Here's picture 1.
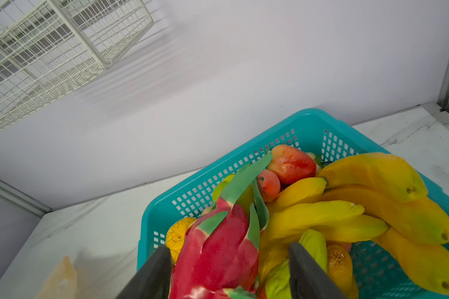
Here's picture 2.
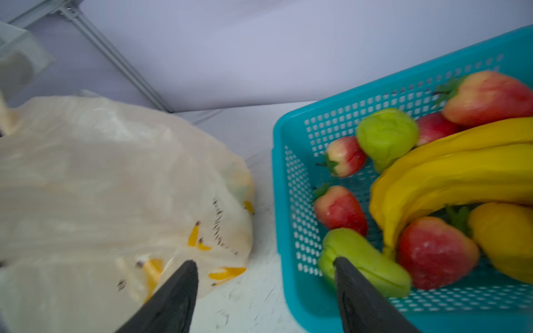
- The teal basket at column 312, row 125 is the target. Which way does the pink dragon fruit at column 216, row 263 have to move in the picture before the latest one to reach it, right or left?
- Right
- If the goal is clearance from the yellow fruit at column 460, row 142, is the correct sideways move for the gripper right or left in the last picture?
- Left
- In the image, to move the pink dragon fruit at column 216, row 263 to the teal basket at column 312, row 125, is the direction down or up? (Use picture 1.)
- Up
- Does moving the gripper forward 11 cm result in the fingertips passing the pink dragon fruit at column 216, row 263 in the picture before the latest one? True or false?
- True
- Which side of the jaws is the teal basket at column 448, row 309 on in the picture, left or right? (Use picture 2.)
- Right
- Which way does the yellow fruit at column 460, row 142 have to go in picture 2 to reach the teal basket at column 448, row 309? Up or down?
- Down
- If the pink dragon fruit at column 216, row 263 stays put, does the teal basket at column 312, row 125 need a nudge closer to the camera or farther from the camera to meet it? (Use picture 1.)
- Closer
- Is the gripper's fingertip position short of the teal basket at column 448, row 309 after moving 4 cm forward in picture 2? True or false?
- False
